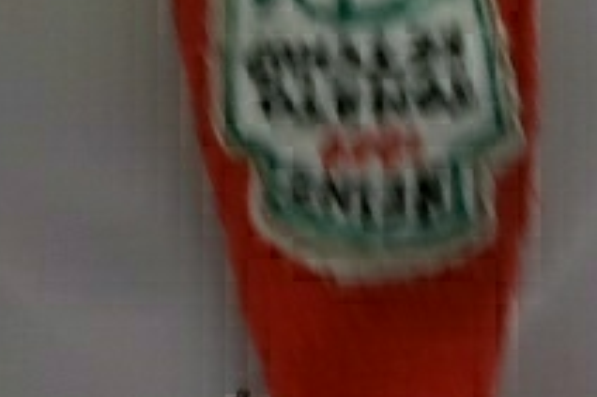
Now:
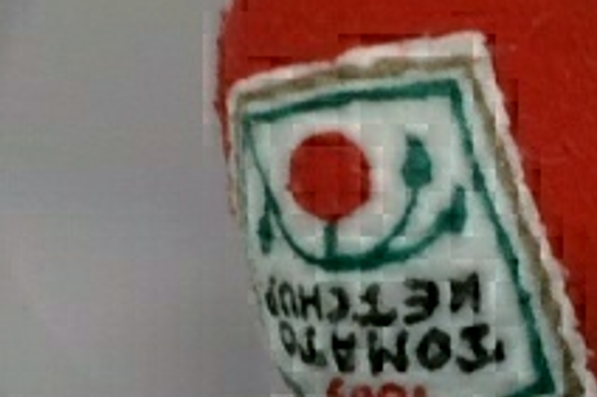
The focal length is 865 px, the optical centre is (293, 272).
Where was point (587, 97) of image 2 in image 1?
moved
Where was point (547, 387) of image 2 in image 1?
moved
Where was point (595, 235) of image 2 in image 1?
moved
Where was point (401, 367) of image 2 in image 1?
moved
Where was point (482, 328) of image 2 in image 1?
moved
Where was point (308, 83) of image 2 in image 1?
out of view
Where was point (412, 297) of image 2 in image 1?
moved
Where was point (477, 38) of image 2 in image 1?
out of view
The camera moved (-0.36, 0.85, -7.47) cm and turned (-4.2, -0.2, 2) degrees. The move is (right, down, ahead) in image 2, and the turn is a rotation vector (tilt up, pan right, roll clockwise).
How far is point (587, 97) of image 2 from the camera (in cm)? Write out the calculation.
Same point in image 1: it moved, so can't triangulate
Depth by eye: about 10.4 cm
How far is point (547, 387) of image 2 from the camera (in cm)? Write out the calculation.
Same point in image 1: it moved, so can't triangulate
Depth by eye: about 11.6 cm
